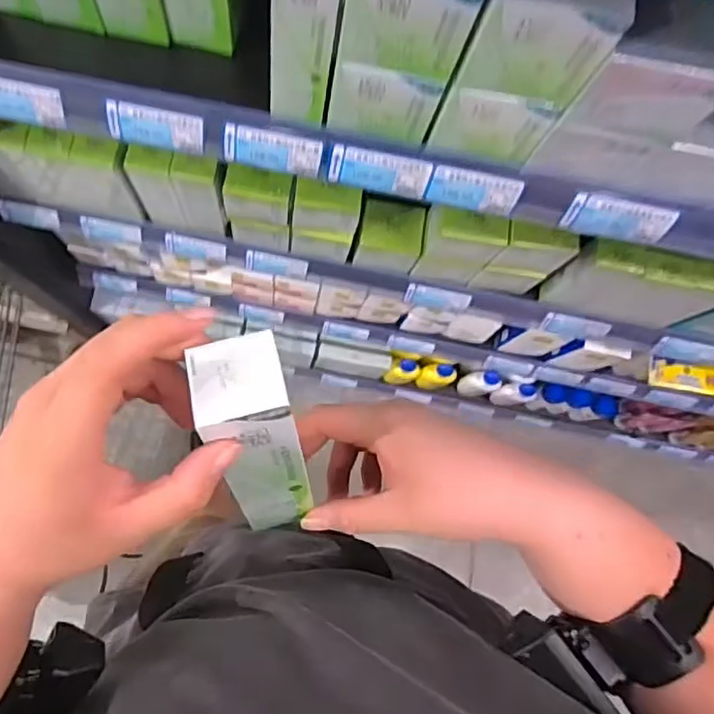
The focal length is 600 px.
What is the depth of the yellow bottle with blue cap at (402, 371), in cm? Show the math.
Endpoints: (383, 375), (418, 375)
Physical size ≈ 7.5 cm
Size in pixels = 418 - 383 = 35 px
Distance from the camera = focal length · physical size / size in pixels = 600 · 7.5 / 35 = 128.6 cm
